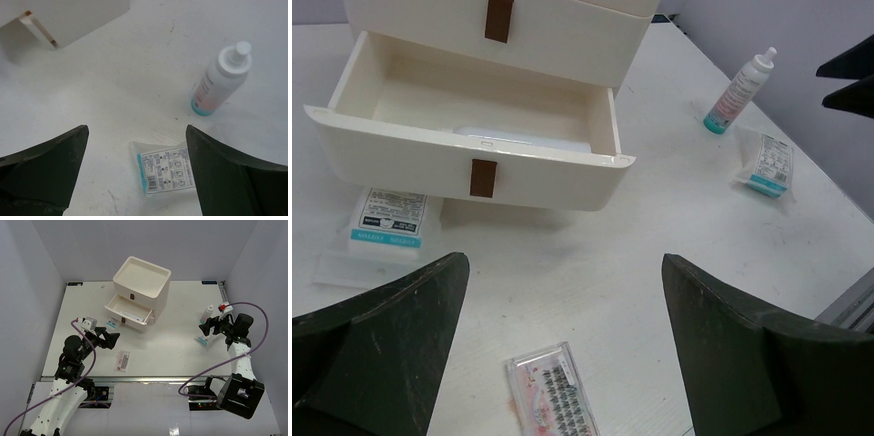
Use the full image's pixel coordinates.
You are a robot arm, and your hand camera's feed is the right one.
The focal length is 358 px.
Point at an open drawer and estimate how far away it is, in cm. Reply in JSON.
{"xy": [402, 150], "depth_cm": 28.6}
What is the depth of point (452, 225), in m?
0.407
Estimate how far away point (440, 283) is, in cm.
12.2
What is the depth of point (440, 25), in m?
0.311
